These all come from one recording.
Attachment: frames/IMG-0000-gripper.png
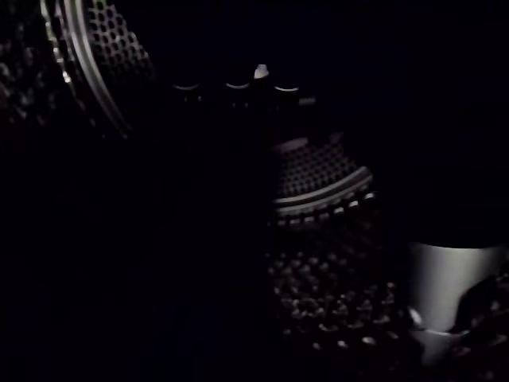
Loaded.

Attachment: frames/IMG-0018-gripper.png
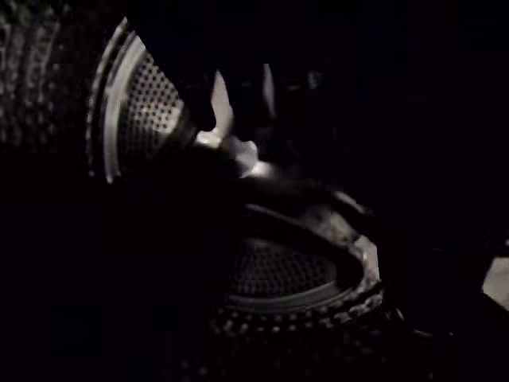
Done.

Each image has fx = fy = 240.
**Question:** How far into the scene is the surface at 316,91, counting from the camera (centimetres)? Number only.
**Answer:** 7.5

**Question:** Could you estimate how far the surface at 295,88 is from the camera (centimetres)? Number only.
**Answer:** 7.9

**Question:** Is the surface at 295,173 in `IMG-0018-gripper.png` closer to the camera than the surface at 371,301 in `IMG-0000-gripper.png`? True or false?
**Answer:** false

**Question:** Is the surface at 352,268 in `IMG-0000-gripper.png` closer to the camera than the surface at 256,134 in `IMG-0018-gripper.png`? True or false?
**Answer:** true

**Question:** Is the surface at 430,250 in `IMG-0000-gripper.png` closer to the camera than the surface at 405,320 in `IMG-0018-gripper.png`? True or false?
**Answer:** true

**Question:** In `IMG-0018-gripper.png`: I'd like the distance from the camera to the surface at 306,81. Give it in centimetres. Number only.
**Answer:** 7.6

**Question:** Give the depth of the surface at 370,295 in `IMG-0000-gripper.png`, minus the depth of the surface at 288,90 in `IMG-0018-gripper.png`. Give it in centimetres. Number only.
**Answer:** 2.3

